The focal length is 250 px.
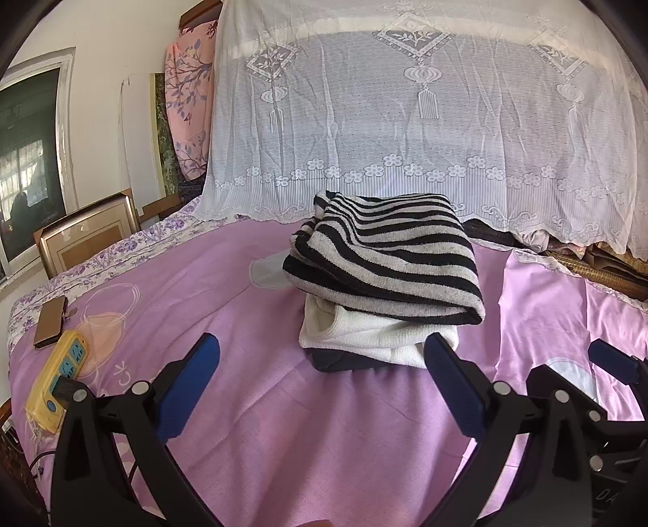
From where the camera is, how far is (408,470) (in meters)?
0.161

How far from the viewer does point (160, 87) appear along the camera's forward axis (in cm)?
93.4

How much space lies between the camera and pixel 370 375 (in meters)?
0.271

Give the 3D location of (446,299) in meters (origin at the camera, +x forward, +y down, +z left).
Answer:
(0.203, 0.029, -0.113)

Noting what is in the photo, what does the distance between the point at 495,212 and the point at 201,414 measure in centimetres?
76.3

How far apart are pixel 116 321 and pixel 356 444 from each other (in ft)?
1.435

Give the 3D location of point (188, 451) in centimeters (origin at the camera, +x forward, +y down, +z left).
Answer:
(17.2, 18.6, 13.4)

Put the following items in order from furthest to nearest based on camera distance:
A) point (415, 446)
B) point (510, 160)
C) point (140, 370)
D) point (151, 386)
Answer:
point (510, 160) → point (140, 370) → point (415, 446) → point (151, 386)

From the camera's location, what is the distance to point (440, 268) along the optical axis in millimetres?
224

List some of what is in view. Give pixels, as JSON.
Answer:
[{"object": "white lace cover", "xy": [405, 122]}, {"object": "brown phone", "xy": [51, 322]}]

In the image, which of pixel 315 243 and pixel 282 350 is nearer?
pixel 315 243

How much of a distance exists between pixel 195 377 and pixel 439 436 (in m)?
0.237

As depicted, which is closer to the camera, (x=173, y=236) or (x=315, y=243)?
(x=315, y=243)

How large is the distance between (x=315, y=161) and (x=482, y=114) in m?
0.498

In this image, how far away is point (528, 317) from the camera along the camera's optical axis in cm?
33.4

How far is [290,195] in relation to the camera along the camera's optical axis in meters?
0.729

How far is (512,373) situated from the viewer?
24.0 cm

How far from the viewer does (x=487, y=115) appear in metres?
0.448
